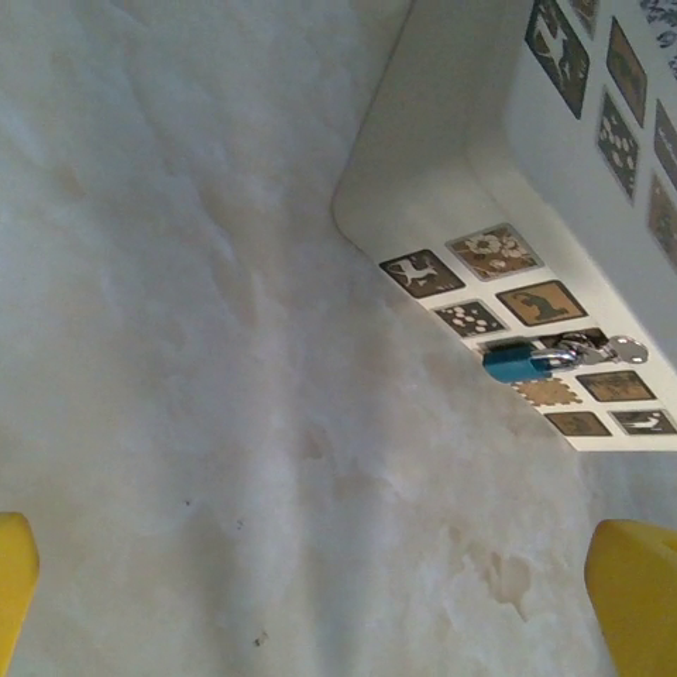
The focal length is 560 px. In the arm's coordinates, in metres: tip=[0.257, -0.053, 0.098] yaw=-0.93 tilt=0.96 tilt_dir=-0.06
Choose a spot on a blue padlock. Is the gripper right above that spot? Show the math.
Blue padlock: pixel (514, 360)
Going straight down, the gripper lands at: (103, 511)
Gap right in the picture: about 0.180 m
Gap up in the picture: about 0.062 m
Picture right, in the arm's axes = (cos(yaw), sin(yaw)) = (cos(-0.93), sin(-0.93)) = (0.598, -0.802)
Picture up, in the arm's axes = (-sin(yaw), cos(yaw)) = (0.802, 0.598)
Move = gap right * picture right + gap up * picture up = 0.180 * (0.598, -0.802) + 0.062 * (0.802, 0.598) = (0.157, -0.107) m
Goal = tip + move = (0.257, -0.053) + (0.157, -0.107) = (0.414, -0.160) m
Distance to move = sqrt(0.157^2 + (-0.107)^2) = 0.190 m
Lined up (within 0.02 m)? 0.190 >= 0.02, so no
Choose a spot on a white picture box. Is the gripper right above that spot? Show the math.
White picture box: pixel (457, 127)
Going straight down, the gripper lands at: (103, 511)
Gap right in the picture: about 0.086 m
Gap up in the picture: about 0.127 m
Picture right, in the arm's axes = (cos(yaw), sin(yaw)) = (cos(-0.93), sin(-0.93)) = (0.598, -0.802)
Picture up, in the arm's axes = (-sin(yaw), cos(yaw)) = (0.802, 0.598)
Move = gap right * picture right + gap up * picture up = 0.086 * (0.598, -0.802) + 0.127 * (0.802, 0.598) = (0.153, 0.007) m
Goal = tip + move = (0.257, -0.053) + (0.153, 0.007) = (0.410, -0.046) m
Distance to move = sqrt(0.153^2 + 0.007^2) = 0.153 m
Lined up (within 0.02 m)? 0.153 >= 0.02, so no
